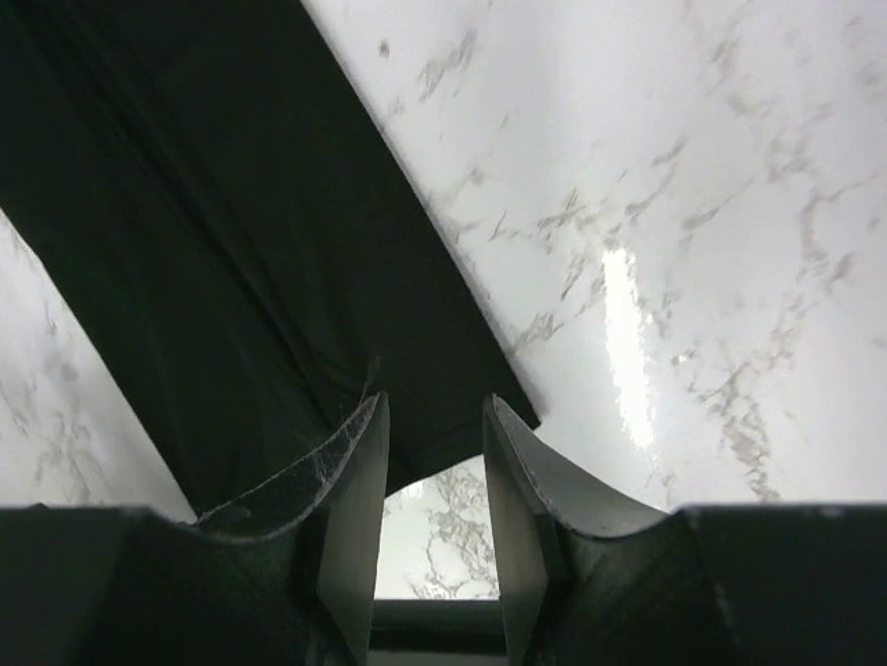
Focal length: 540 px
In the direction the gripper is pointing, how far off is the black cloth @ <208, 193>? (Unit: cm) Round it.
about 17 centimeters

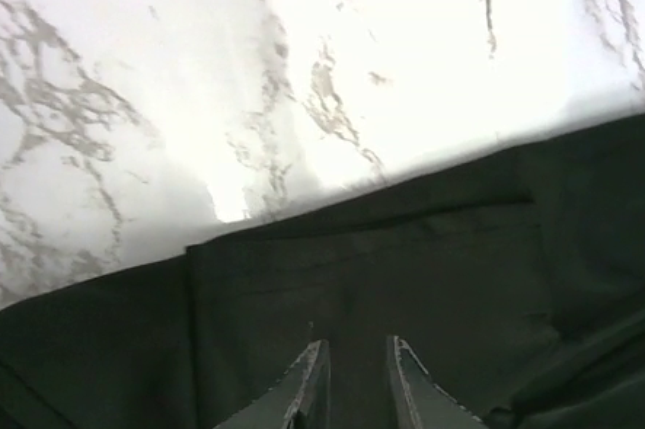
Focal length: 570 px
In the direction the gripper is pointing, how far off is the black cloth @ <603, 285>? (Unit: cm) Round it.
about 10 centimeters

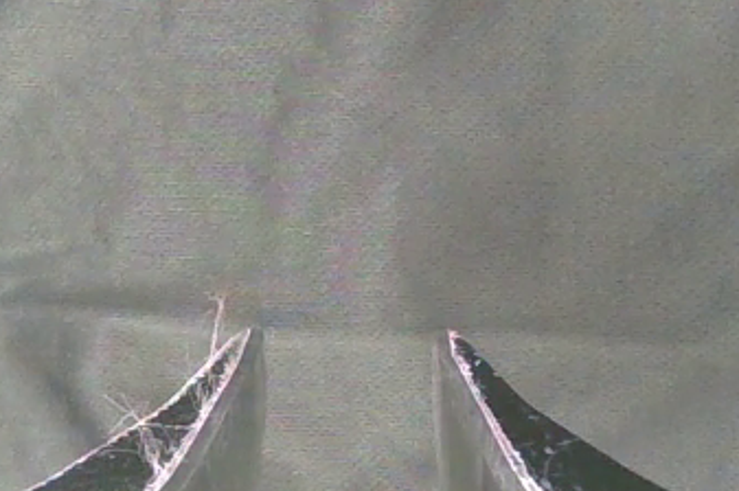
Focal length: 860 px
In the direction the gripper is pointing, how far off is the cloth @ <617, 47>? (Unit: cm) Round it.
about 7 centimeters

